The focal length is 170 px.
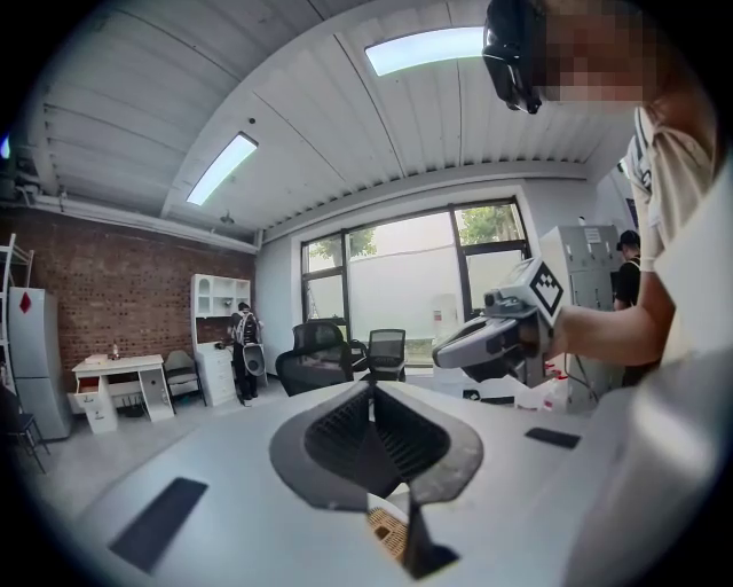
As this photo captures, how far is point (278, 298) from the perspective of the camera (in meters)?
2.949

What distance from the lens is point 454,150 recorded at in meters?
1.506

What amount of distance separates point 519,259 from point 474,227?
2.396ft

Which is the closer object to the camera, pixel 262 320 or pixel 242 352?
pixel 242 352

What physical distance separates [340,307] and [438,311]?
5.382 ft

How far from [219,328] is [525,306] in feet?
12.106

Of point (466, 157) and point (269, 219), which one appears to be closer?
point (466, 157)

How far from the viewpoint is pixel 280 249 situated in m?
2.998

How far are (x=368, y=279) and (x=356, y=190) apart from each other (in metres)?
1.333

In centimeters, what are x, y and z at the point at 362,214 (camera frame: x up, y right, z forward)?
(115.4, -8.9, 235.1)

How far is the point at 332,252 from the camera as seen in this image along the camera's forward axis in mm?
2930

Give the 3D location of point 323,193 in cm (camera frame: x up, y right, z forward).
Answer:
(146.8, -65.0, 223.2)

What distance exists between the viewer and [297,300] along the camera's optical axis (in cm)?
294.6

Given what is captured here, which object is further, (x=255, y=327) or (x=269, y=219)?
(x=269, y=219)

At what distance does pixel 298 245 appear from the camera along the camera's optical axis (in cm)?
304.3

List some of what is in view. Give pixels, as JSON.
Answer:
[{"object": "box", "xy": [389, 532]}]

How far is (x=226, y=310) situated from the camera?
249.4cm

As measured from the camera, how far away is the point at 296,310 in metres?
2.896
